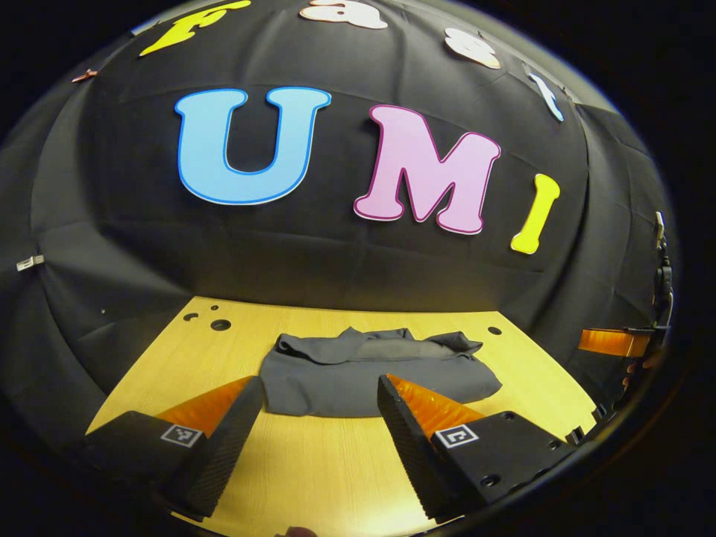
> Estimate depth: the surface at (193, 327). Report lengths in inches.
The surface at (193, 327) sits about 18.6 inches away.
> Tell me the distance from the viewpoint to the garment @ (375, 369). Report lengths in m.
0.459 metres from the camera.
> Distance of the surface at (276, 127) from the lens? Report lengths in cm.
38.0 centimetres from the camera.
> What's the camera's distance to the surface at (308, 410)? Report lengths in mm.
333 millimetres, roughly.
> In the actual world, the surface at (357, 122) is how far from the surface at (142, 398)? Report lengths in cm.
~74.4 centimetres
